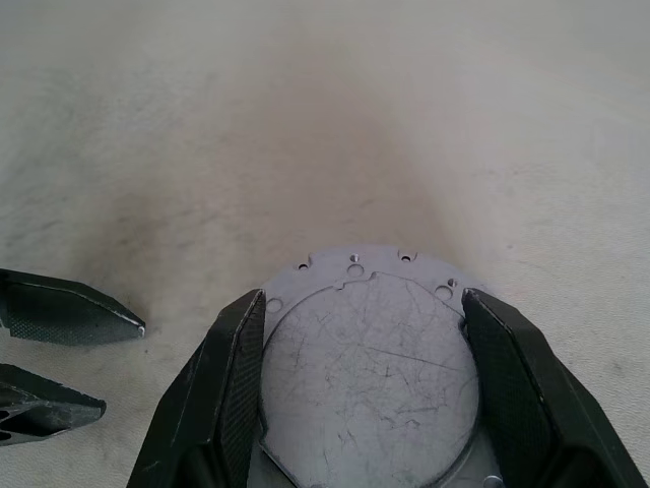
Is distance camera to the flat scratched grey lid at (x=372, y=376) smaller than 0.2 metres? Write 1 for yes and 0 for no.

1

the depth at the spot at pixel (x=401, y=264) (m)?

around 0.108 metres

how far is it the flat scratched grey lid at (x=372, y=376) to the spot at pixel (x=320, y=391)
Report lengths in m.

around 0.012 metres

